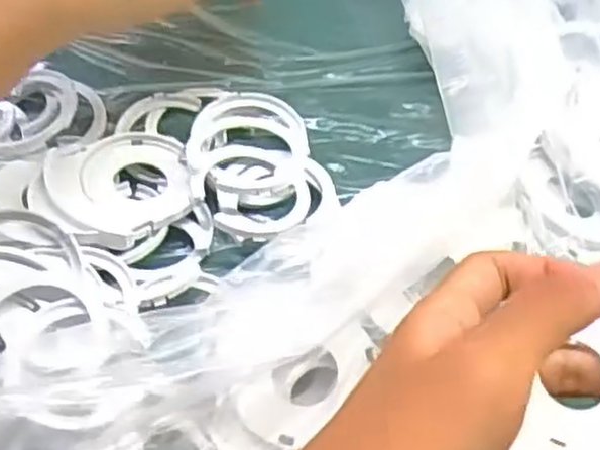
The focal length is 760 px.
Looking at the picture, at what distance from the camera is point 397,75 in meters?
0.376

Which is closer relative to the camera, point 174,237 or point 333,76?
point 174,237

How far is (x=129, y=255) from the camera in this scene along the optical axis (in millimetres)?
294

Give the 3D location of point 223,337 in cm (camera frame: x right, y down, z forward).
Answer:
(-2.8, 4.1, 27.4)

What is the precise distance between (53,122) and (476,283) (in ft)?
0.622

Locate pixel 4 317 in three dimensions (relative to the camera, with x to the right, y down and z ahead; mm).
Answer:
(-104, 33, 266)

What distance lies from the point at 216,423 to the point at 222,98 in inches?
6.19

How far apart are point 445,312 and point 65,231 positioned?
0.458 feet

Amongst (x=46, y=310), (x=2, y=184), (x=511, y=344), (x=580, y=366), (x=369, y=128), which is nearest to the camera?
(x=511, y=344)

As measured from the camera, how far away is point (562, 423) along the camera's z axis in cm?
23.7

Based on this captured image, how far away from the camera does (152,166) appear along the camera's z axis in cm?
32.7

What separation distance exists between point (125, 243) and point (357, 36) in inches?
6.74

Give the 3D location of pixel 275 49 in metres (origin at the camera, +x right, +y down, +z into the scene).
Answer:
(-0.012, -0.087, 0.378)

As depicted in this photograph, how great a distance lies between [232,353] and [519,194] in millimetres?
131

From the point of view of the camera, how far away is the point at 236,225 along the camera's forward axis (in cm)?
29.8

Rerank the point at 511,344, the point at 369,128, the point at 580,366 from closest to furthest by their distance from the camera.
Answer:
the point at 511,344 < the point at 580,366 < the point at 369,128

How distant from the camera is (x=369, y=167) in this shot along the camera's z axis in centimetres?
34.4

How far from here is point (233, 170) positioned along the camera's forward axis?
1.063 ft

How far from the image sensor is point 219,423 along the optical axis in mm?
255

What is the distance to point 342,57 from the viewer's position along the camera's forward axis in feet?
1.245

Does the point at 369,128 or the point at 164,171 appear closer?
the point at 164,171

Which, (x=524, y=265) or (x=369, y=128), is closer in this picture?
(x=524, y=265)

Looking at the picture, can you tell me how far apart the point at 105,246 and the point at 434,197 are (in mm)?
126
